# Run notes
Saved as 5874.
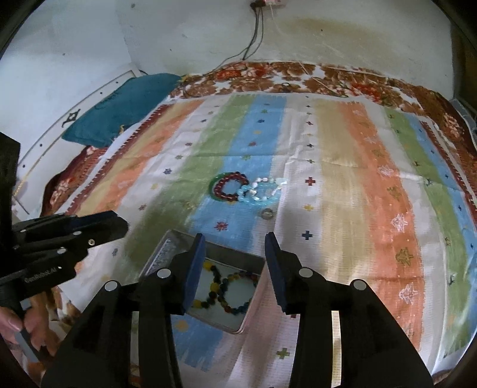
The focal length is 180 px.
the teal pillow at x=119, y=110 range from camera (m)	0.653
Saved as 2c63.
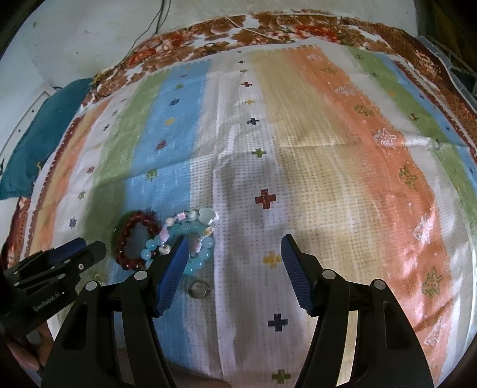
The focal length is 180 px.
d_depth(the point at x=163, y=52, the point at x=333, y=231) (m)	0.352
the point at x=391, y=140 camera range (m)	0.184
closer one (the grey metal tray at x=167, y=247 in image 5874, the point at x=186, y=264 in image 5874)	point at x=186, y=264 in image 5874
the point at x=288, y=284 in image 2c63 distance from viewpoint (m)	0.139
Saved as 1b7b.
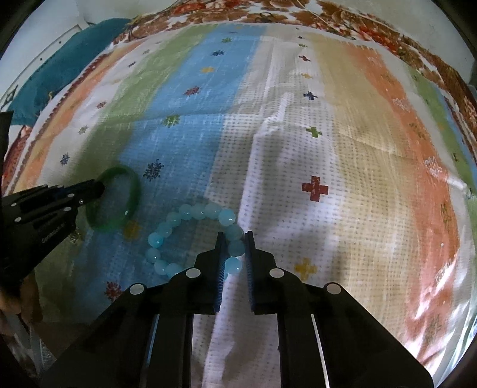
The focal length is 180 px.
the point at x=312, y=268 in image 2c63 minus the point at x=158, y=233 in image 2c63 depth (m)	-0.093
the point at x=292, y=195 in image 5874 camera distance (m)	0.318
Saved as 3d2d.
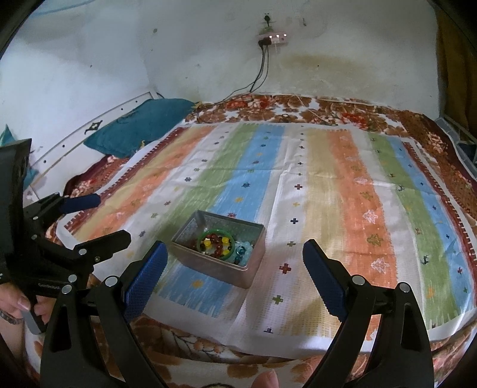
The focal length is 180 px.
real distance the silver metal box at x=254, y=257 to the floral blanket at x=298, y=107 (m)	0.906
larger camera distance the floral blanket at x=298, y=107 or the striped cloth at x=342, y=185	floral blanket
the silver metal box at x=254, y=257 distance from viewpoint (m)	0.270
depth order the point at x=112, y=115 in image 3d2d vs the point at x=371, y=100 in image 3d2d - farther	point at x=112, y=115 in image 3d2d
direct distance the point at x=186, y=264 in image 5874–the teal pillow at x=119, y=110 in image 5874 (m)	0.881
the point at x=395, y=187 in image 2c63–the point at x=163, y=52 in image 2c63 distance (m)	0.797
